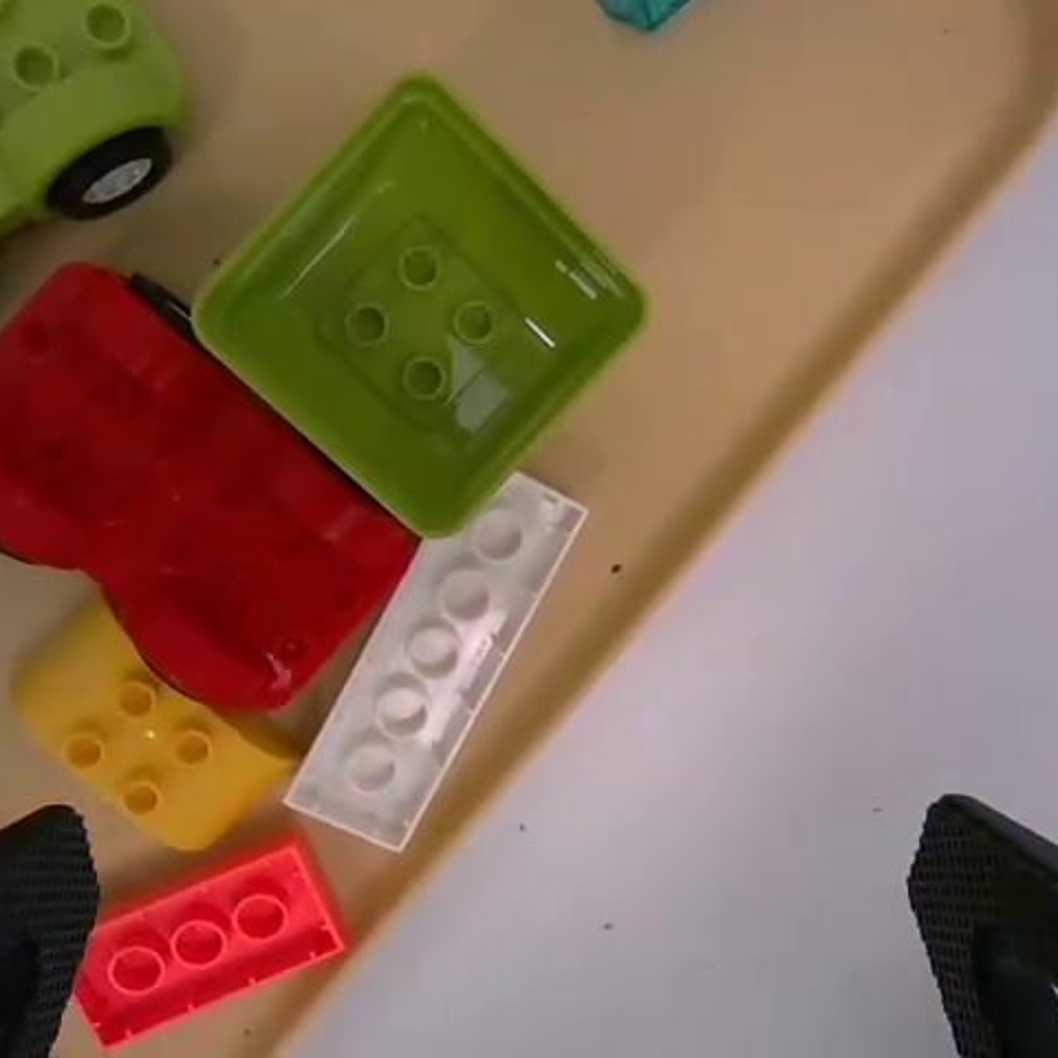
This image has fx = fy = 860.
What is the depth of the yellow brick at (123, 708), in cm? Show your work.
True size: about 6.3 cm
Edges: (42, 642), (251, 813)
Size in pixels = sqrt((251 - 42)^2 + (813 - 642)^2) = 270 px
Depth = focal length * true size / size in pixels = 860 * 6.3 / 270 = 20.1 cm
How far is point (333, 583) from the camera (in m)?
0.188
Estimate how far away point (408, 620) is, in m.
0.204
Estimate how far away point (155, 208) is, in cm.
19.3
